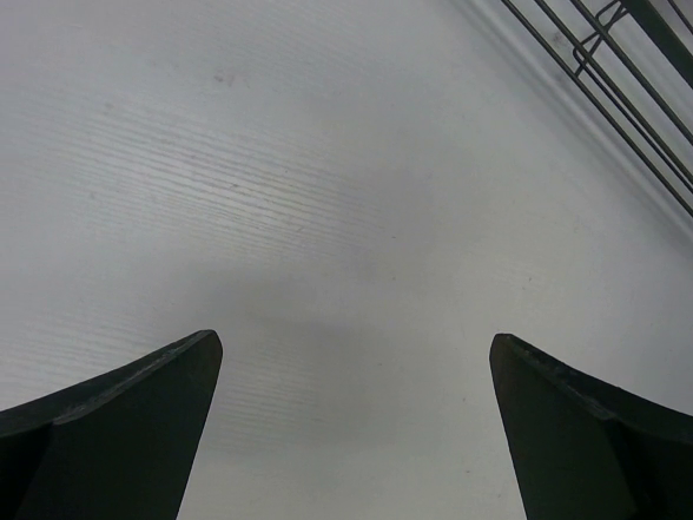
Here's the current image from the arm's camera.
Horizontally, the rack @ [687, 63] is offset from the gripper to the right.
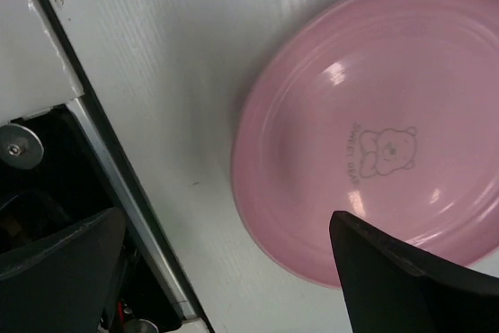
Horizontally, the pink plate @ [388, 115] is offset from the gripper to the right.
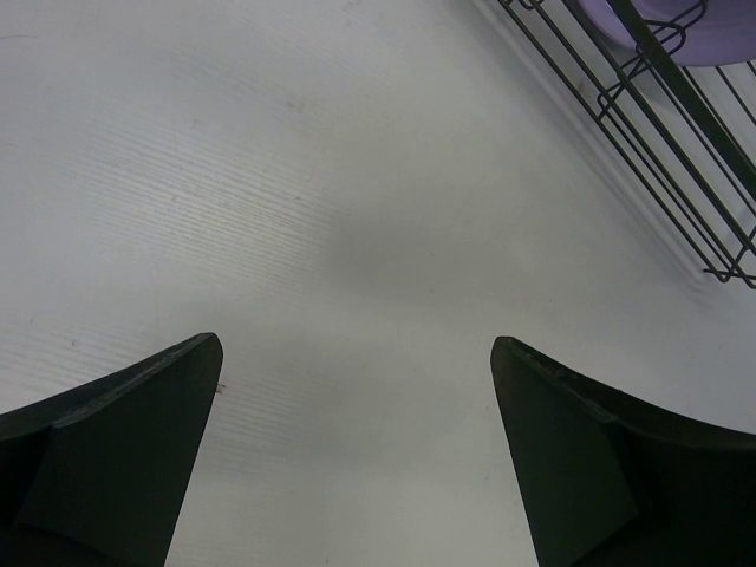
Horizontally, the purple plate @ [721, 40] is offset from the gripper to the right.
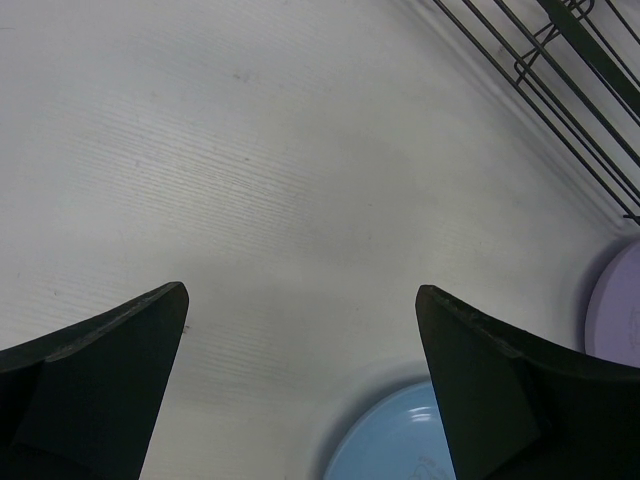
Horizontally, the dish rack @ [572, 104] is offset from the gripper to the right.
